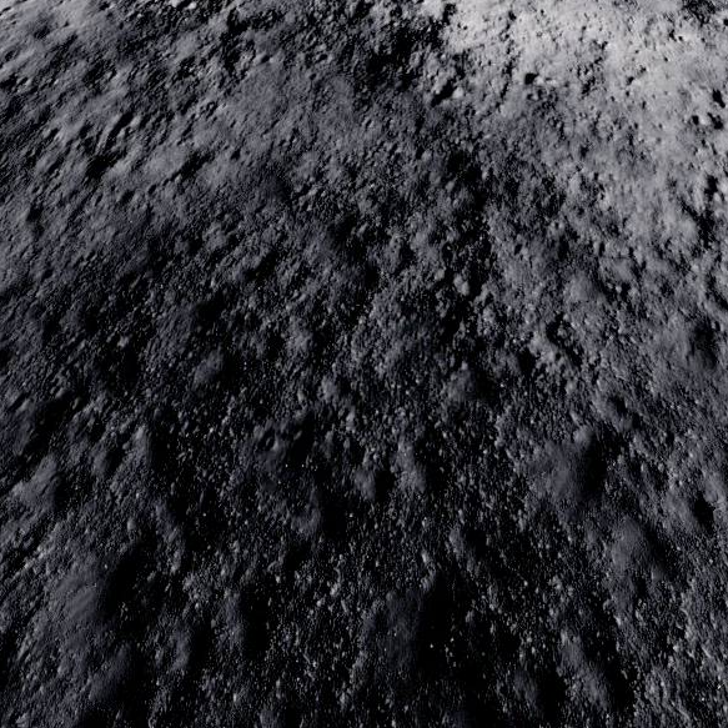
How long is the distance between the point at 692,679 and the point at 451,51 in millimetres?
19420

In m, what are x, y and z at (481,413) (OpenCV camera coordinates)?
(2.51, 1.05, 8.44)

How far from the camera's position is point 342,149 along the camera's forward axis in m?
12.5

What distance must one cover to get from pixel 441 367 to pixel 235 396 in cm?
471

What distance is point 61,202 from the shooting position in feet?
39.9

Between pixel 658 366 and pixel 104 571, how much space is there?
39.9ft

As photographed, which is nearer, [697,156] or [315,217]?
[315,217]

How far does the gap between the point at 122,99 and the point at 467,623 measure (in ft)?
61.0

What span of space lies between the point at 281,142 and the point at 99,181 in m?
5.73

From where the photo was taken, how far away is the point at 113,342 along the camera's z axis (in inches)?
397

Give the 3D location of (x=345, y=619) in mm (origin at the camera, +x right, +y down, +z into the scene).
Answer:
(-310, 4453, 7143)

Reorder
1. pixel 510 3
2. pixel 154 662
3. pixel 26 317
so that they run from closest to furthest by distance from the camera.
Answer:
pixel 154 662, pixel 26 317, pixel 510 3

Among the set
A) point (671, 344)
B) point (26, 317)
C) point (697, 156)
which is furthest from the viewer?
point (697, 156)

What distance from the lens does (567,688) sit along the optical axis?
6.35m

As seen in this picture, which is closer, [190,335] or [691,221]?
[190,335]

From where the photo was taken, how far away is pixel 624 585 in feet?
22.5

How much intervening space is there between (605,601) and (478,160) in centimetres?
1160

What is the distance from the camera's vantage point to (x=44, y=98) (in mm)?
14190

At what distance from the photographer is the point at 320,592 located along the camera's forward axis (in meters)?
7.37

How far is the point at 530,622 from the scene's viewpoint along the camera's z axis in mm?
6782

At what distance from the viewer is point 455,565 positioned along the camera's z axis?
728 cm

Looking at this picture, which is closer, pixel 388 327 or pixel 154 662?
pixel 154 662

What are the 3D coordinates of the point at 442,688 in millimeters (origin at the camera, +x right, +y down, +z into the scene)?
(1278, 5199, 6559)
